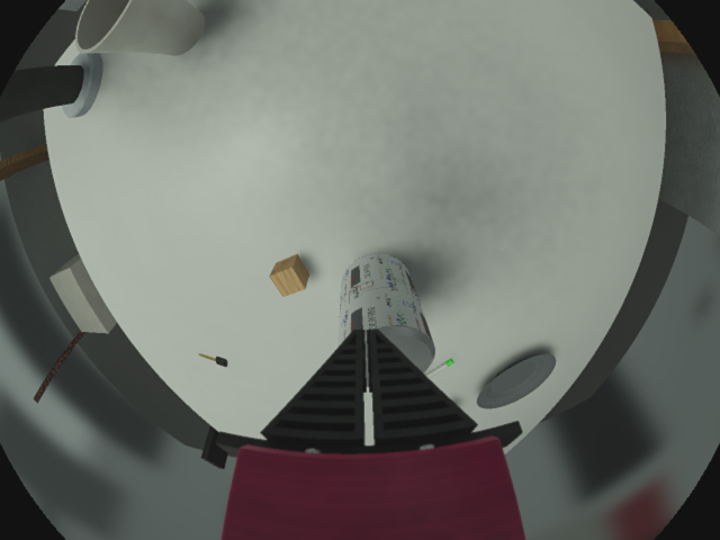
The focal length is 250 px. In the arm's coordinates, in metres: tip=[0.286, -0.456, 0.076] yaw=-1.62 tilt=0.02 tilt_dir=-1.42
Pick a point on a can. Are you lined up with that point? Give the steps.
Can: at (385, 307)
Going straight down, the gripper lands at: (358, 231)
Gap right in the picture ≈ 0.016 m
Gap up in the picture ≈ -0.022 m
Picture right, in the arm's axes = (cos(yaw), sin(yaw)) = (cos(-1.62), sin(-1.62)) = (-0.049, -0.999)
Picture up, in the arm's axes = (-sin(yaw), cos(yaw)) = (0.999, -0.049)
Move = gap right * picture right + gap up * picture up = 0.016 * (-0.049, -0.999) + (-0.022) * (0.999, -0.049) = (-0.023, -0.015) m
New position = tip + move = (0.286, -0.456) + (-0.023, -0.015) = (0.263, -0.471) m
Length of the move = sqrt((-0.023)^2 + (-0.015)^2) = 0.027 m
Lined up (within 0.02 m)? 0.027 >= 0.02, so no
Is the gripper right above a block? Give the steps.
Block: at (289, 276)
Going straight down, the gripper lands at: (358, 231)
Gap right in the picture ≈ -0.067 m
Gap up in the picture ≈ -0.028 m
Picture right, in the arm's axes = (cos(yaw), sin(yaw)) = (cos(-1.62), sin(-1.62)) = (-0.049, -0.999)
Picture up, in the arm's axes = (-sin(yaw), cos(yaw)) = (0.999, -0.049)
Move = gap right * picture right + gap up * picture up = -0.067 * (-0.049, -0.999) + (-0.028) * (0.999, -0.049) = (-0.025, 0.068) m
New position = tip + move = (0.286, -0.456) + (-0.025, 0.068) = (0.261, -0.388) m
Length of the move = sqrt((-0.025)^2 + 0.068^2) = 0.072 m
Lined up (within 0.02 m)? 0.072 >= 0.02, so no
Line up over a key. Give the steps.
Key: at (216, 359)
Going straight down, the gripper lands at: (358, 231)
Gap right in the picture ≈ -0.235 m
Gap up in the picture ≈ -0.192 m
Picture right, in the arm's axes = (cos(yaw), sin(yaw)) = (cos(-1.62), sin(-1.62)) = (-0.049, -0.999)
Picture up, in the arm's axes = (-sin(yaw), cos(yaw)) = (0.999, -0.049)
Move = gap right * picture right + gap up * picture up = -0.235 * (-0.049, -0.999) + (-0.192) * (0.999, -0.049) = (-0.180, 0.244) m
New position = tip + move = (0.286, -0.456) + (-0.180, 0.244) = (0.106, -0.212) m
Length of the move = sqrt((-0.180)^2 + 0.244^2) = 0.303 m
Already lined up (within 0.02 m)? 0.303 >= 0.02, so no
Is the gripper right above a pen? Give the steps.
Pen: at (439, 368)
Going straight down, the gripper lands at: (358, 231)
Gap right in the picture ≈ 0.113 m
Gap up in the picture ≈ -0.221 m
Picture right, in the arm's axes = (cos(yaw), sin(yaw)) = (cos(-1.62), sin(-1.62)) = (-0.049, -0.999)
Picture up, in the arm's axes = (-sin(yaw), cos(yaw)) = (0.999, -0.049)
Move = gap right * picture right + gap up * picture up = 0.113 * (-0.049, -0.999) + (-0.221) * (0.999, -0.049) = (-0.226, -0.102) m
New position = tip + move = (0.286, -0.456) + (-0.226, -0.102) = (0.060, -0.558) m
Length of the move = sqrt((-0.226)^2 + (-0.102)^2) = 0.248 m
Lined up (within 0.02 m)? 0.248 >= 0.02, so no
